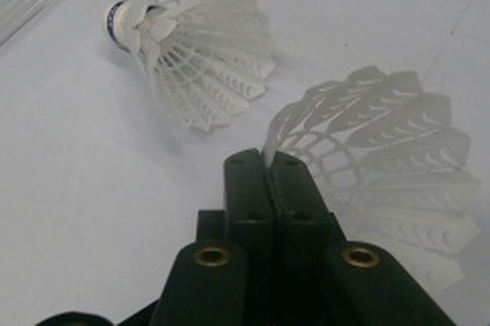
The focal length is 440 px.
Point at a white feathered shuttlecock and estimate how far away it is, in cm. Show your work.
Position in the image: (373, 140)
Opposite edges: (313, 88), (473, 237)
Span in pixels = sqrt((473 - 313)^2 + (237 - 88)^2) = 219 px
Physical span: about 6.5 cm
Depth = focal length * physical span / span in pixels = 440 * 6.5 / 219 = 13.1 cm
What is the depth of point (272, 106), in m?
0.215
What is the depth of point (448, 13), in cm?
22.5
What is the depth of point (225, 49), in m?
0.226
